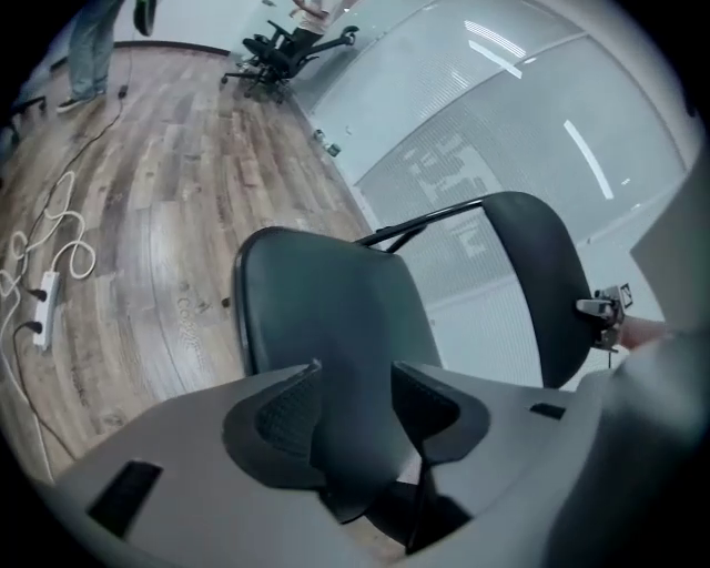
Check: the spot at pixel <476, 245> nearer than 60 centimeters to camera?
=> No.
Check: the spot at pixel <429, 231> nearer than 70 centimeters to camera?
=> No.
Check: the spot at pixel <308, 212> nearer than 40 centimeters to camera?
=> No.
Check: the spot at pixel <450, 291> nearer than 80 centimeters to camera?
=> No.
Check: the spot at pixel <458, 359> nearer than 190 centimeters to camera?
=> Yes.
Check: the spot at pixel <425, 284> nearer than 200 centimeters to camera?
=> Yes.
